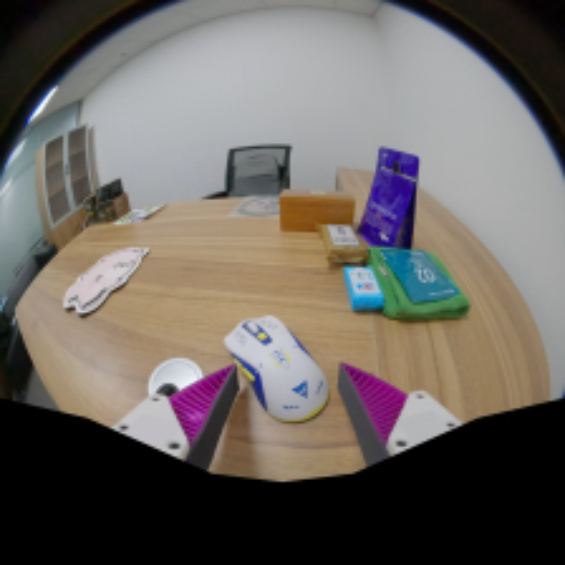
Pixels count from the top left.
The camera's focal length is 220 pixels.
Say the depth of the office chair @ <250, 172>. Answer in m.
1.166 m
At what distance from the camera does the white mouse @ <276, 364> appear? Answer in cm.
17.3 cm
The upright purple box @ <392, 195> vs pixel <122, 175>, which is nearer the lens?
the upright purple box @ <392, 195>
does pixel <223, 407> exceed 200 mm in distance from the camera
no
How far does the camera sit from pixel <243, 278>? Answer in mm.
330 mm
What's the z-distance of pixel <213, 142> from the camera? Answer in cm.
146.3 cm
